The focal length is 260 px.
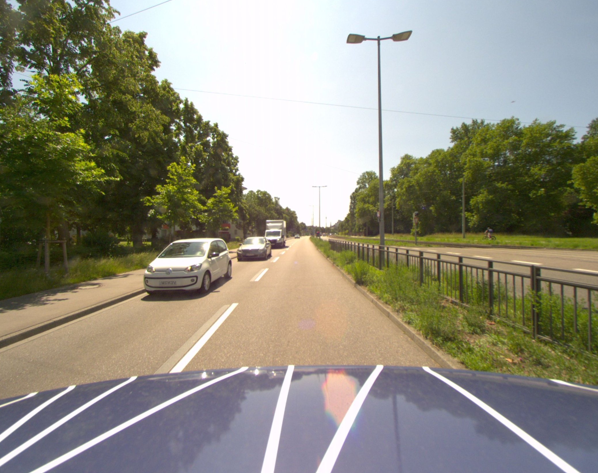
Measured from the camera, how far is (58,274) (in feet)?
28.8

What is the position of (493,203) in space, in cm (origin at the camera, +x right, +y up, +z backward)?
(3507, 600, -4867)

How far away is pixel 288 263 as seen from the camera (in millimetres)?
14676

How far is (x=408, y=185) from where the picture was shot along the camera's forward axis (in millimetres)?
64203

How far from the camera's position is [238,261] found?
627 inches

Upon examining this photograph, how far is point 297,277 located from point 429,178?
197ft

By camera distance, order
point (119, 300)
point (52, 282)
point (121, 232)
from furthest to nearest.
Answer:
point (121, 232), point (52, 282), point (119, 300)

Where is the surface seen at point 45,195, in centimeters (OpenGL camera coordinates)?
(-722, 115, -723)

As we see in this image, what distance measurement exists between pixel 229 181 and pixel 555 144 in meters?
58.7

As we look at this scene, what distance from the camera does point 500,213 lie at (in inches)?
2057

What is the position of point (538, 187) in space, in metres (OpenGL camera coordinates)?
(40.56, 8.40, -45.92)

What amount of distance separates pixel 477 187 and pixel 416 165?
19372 mm

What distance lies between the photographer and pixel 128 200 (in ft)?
75.7

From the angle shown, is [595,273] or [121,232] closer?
[595,273]

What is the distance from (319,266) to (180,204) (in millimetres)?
9352

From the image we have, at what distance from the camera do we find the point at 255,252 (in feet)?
50.7

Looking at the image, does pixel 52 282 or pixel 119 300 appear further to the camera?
pixel 52 282

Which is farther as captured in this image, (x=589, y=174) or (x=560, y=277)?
(x=589, y=174)

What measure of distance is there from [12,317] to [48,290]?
241 centimetres

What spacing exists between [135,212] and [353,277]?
19222mm

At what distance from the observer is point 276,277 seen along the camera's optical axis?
32.8 ft

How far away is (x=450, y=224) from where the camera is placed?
5867 centimetres

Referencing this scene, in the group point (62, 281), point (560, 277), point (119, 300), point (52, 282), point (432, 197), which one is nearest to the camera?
point (119, 300)
